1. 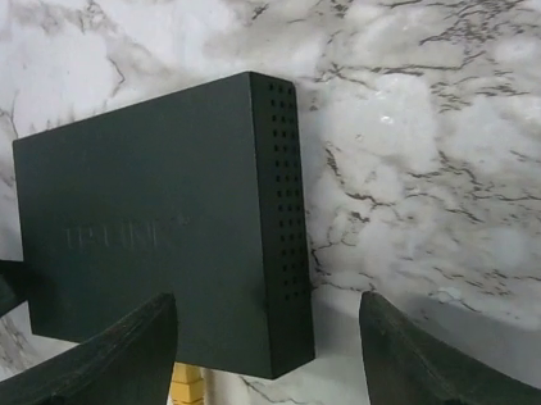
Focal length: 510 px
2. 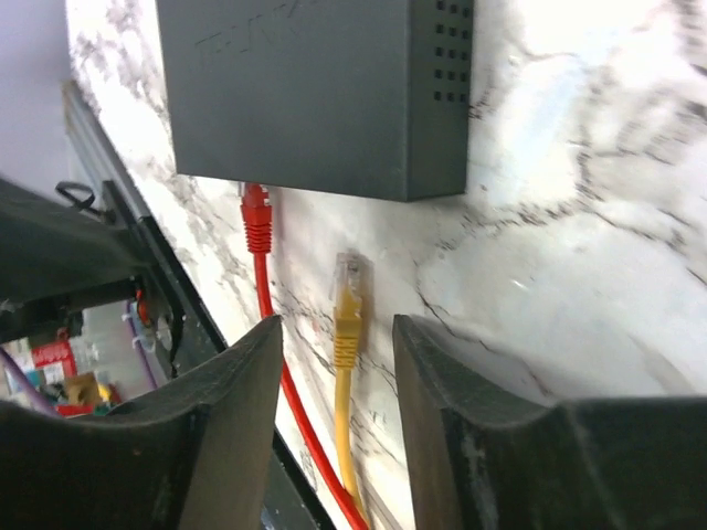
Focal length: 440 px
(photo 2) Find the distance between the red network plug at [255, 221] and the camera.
Roughly 188 mm.
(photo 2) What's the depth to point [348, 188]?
Roughly 121 mm.
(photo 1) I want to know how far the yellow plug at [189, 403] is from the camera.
The camera is 199 mm from the yellow plug at [189, 403].
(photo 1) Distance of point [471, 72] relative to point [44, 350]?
My estimate is 281 mm.
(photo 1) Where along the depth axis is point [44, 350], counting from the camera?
302 mm from the camera.
